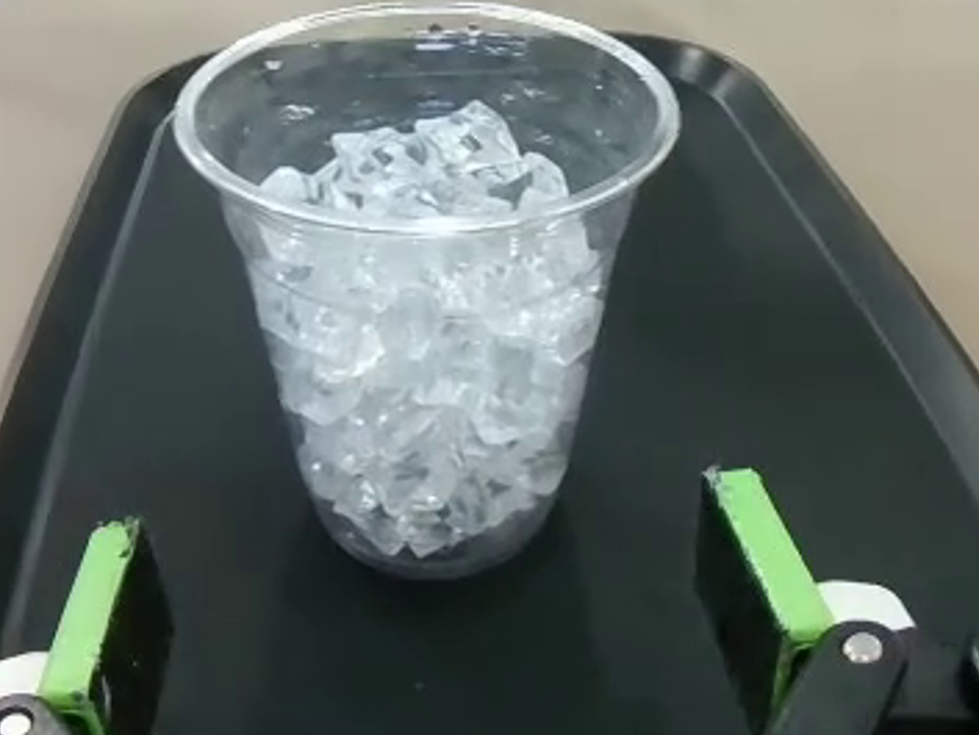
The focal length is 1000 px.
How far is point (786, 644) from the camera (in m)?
0.117
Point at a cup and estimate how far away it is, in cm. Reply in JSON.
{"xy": [425, 289], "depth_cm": 16.6}
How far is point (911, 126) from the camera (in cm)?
39.6
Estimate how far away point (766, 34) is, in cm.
47.0
